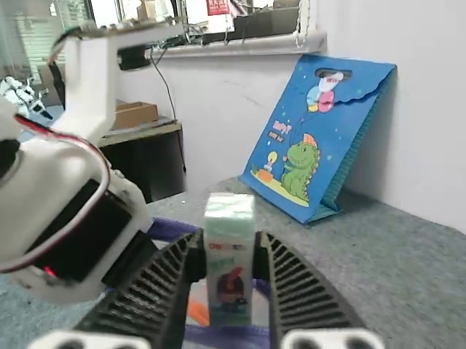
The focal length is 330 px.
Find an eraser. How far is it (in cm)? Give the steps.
Position in the image: (229, 255)
Opposite edges: (206, 259), (253, 259)
Apparent size = 253 - 206 = 47 px
Physical size ≈ 1.7 cm
Depth = focal length * physical size / apparent size = 330 * 1.7 / 47 = 11.9 cm
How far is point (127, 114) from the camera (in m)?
1.169
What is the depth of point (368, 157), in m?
0.548
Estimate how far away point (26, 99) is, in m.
1.391
